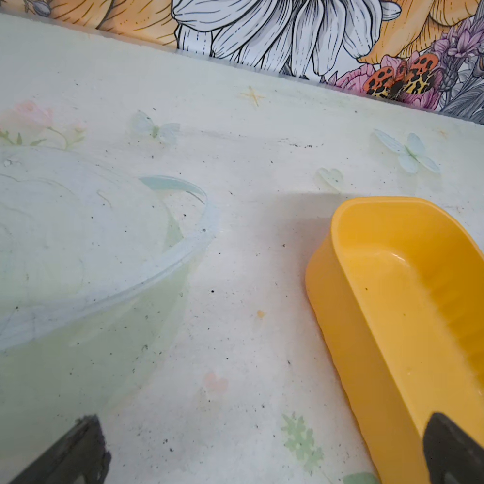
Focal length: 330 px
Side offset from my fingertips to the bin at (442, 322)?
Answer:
Estimate: 16.6 cm right.
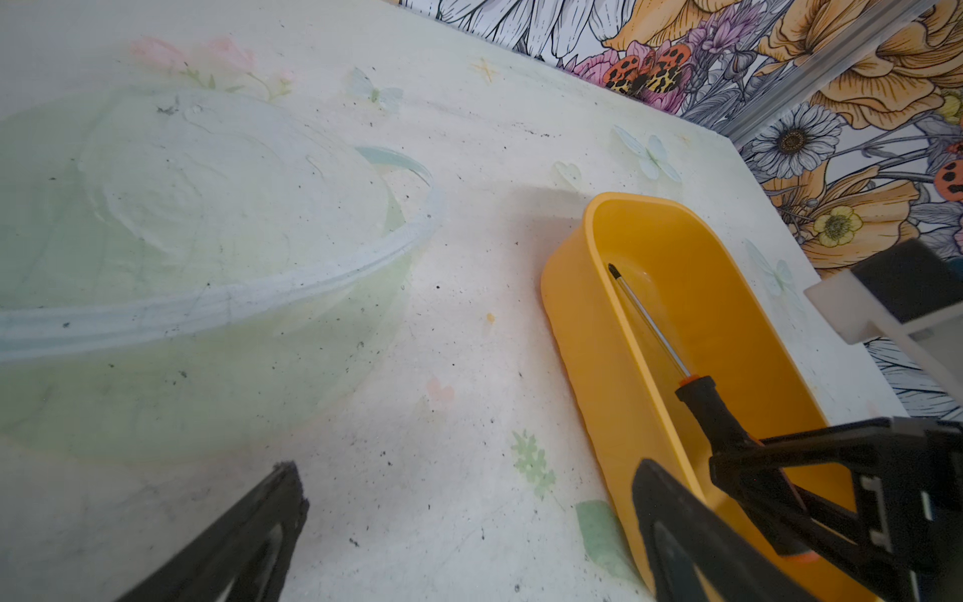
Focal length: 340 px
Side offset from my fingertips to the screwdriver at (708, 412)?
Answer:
Estimate: 15.4 cm right.
